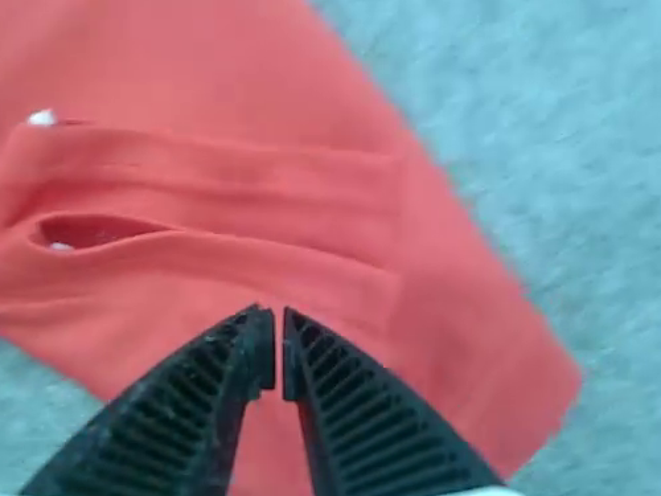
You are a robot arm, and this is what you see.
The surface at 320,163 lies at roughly 17 cm from the camera.
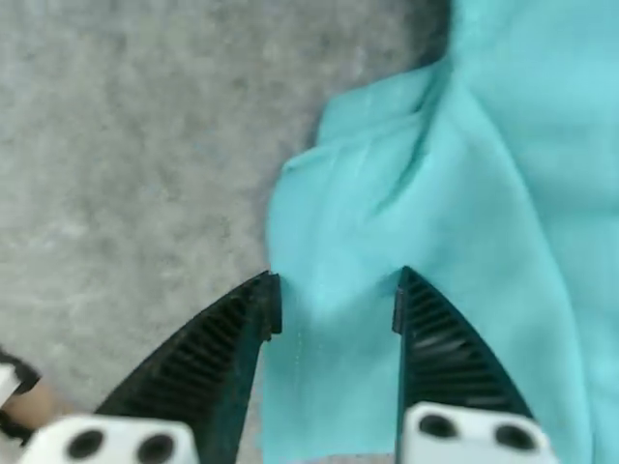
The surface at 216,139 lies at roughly 11 cm from the camera.
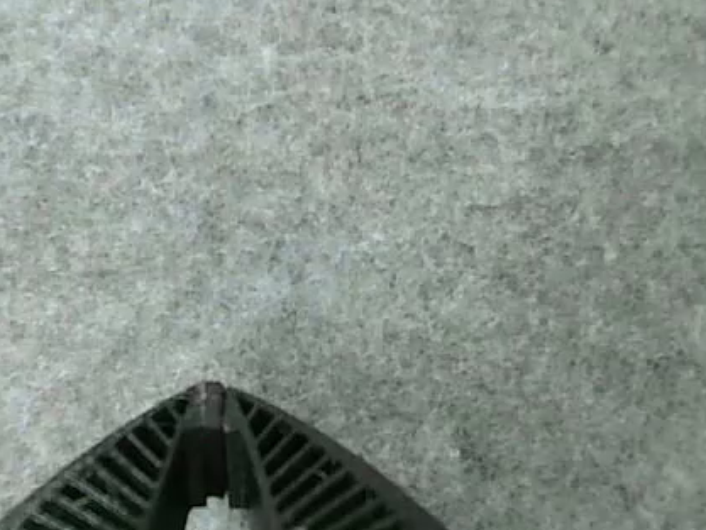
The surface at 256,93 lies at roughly 14 cm from the camera.
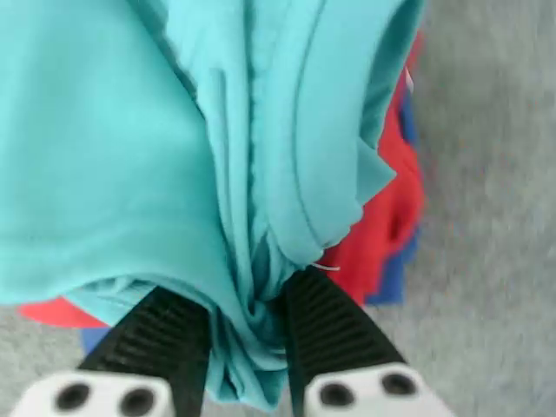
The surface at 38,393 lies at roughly 7 cm from the camera.
